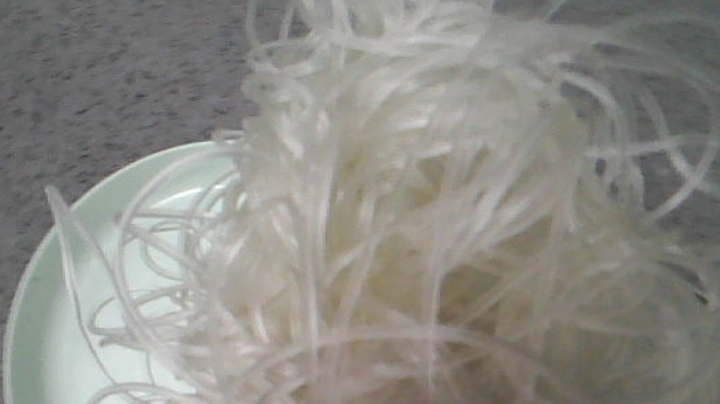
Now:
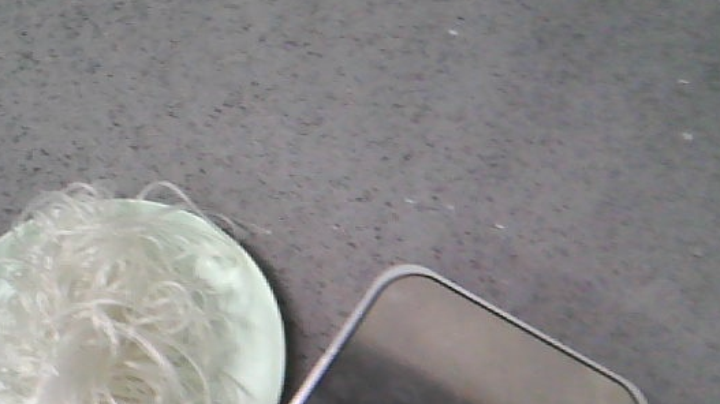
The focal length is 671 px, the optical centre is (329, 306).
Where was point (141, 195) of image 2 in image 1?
hidden
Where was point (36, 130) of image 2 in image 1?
[152, 46]
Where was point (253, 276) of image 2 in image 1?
hidden
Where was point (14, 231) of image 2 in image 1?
[127, 173]
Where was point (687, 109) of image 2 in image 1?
out of view
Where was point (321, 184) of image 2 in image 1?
hidden
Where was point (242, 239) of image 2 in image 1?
hidden
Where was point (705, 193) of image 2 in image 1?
out of view
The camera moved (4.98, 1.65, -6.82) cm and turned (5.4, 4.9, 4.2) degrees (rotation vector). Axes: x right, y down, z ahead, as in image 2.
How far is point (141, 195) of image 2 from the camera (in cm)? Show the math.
Match in image 1: hidden, so can't triangulate
Depth ≈ 37.6 cm
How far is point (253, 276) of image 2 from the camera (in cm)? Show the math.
Match in image 1: hidden, so can't triangulate
Depth ≈ 34.1 cm
